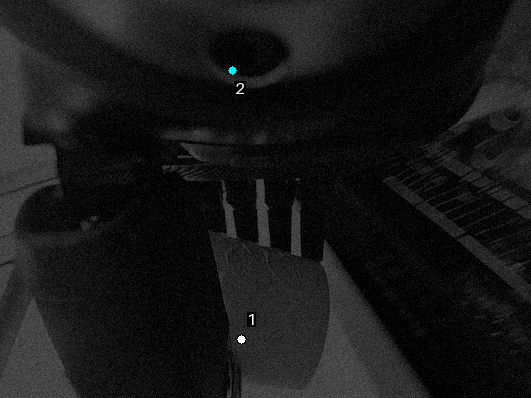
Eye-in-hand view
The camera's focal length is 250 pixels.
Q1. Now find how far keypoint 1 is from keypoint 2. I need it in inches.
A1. Around 3.8 inches.

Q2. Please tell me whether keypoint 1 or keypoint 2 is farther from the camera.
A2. Keypoint 1 lies farther out.

